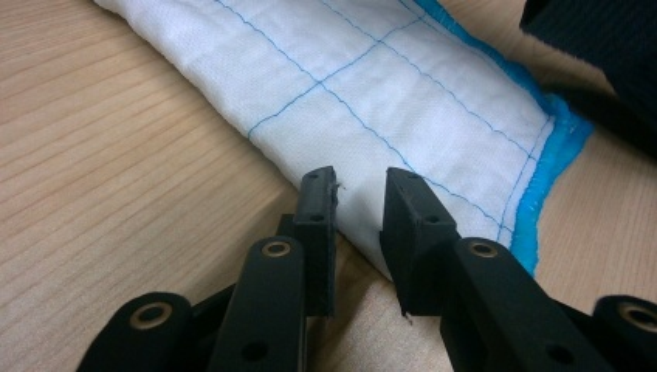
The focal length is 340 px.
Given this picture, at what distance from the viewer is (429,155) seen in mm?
135

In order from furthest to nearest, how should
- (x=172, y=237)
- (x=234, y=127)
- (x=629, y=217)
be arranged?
1. (x=629, y=217)
2. (x=234, y=127)
3. (x=172, y=237)

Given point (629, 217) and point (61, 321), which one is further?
point (629, 217)

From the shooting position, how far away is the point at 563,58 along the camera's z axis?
0.206 m

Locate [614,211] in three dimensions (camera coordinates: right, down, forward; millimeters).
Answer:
(126, 11, 147)

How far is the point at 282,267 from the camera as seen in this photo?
63 mm

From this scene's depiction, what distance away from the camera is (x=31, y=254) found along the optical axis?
88 mm

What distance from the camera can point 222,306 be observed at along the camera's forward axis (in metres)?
0.064

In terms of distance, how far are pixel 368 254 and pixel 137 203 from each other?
7.2cm

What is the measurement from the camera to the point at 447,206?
0.124 metres

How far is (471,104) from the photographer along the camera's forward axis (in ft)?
0.502

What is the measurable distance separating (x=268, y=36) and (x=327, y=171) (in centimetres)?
8.0

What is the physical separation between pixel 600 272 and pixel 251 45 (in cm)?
16.2

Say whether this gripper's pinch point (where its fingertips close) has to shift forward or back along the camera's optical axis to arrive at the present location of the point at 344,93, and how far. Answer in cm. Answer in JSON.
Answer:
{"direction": "forward", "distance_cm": 2.4}

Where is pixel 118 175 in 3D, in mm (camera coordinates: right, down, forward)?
(-65, -3, 103)

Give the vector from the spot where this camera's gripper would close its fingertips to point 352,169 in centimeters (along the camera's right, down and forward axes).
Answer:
(-0.1, -1.3, 0.3)

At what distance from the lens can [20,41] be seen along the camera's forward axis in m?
0.120

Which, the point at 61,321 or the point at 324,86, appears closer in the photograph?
the point at 61,321

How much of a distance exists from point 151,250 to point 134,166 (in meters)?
0.029

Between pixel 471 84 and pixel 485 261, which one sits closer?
pixel 485 261

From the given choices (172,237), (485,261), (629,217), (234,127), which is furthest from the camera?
(629,217)

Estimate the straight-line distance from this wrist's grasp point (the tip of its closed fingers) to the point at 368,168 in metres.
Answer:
0.017

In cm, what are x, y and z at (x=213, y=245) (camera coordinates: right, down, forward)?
(-3.4, 1.8, 9.9)

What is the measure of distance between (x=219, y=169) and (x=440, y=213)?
0.073m

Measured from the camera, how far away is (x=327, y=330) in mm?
95

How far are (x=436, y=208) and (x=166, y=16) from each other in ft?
0.397

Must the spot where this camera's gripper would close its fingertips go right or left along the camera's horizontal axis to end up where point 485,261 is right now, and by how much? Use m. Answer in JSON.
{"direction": "right", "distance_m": 0.022}
